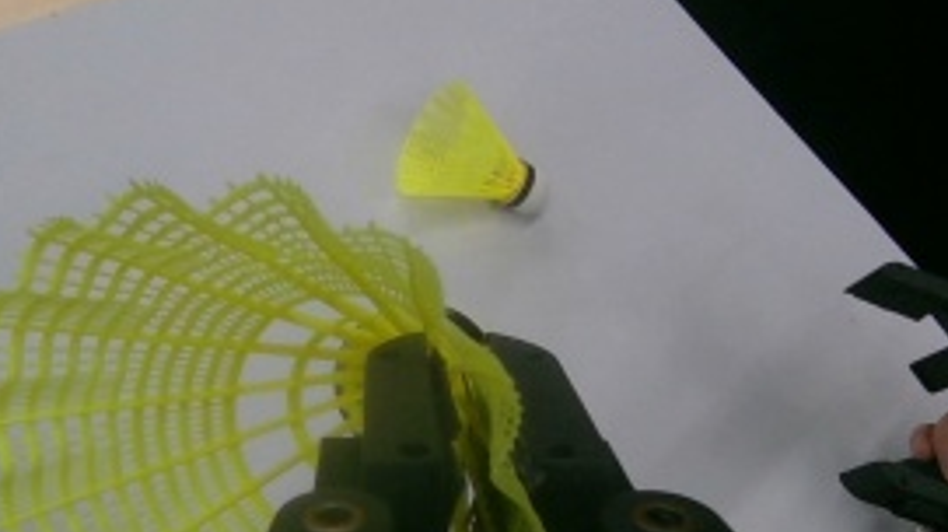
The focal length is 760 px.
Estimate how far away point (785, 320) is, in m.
0.463
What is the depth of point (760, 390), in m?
0.438
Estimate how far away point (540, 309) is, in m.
0.416
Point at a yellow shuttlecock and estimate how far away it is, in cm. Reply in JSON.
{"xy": [460, 162], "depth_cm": 38.9}
